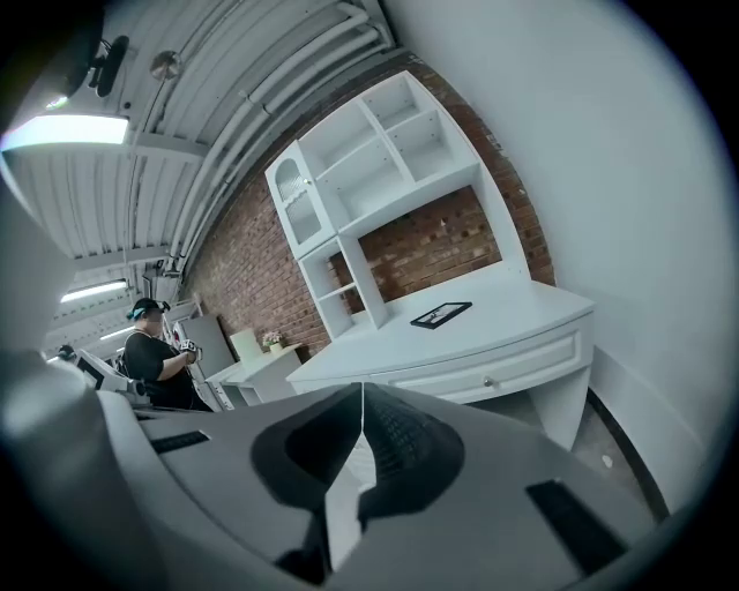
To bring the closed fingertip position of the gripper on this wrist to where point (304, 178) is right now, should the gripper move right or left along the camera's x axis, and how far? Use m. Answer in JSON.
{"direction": "left", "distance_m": 0.318}

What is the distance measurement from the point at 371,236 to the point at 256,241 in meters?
1.154

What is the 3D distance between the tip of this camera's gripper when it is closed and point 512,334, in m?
0.407

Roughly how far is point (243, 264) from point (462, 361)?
6.688ft

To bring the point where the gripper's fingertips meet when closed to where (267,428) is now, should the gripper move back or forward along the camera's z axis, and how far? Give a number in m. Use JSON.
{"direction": "back", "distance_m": 0.057}

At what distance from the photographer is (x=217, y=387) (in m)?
1.361

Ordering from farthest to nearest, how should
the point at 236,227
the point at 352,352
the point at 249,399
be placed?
the point at 236,227, the point at 249,399, the point at 352,352

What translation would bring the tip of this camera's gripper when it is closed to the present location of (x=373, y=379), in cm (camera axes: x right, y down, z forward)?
(3.0, 18.2, 37.0)

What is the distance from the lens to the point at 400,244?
1018 millimetres

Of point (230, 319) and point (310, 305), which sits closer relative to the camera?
point (310, 305)

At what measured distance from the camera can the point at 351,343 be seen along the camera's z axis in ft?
2.623

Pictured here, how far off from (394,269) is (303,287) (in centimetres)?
75.4

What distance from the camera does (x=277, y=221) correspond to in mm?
1325

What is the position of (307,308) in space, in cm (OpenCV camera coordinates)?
(-47.6, 8.8, 138.9)

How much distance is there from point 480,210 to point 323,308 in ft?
3.436

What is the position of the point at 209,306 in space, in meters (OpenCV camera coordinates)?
(-2.417, 0.130, 2.164)

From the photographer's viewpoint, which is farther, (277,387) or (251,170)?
(251,170)

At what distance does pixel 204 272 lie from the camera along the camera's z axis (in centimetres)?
204.1

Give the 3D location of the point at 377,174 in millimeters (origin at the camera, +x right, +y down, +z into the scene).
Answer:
(67, -724, 896)

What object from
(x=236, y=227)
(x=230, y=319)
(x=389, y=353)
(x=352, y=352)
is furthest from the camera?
(x=230, y=319)

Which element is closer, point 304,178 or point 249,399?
point 304,178

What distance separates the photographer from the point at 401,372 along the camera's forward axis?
17.28 inches

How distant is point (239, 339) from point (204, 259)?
149.9 centimetres

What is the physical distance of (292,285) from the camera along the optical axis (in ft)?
4.600

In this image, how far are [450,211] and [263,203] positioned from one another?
154.0 cm

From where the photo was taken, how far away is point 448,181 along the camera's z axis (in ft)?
2.091

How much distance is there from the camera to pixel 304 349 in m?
1.507
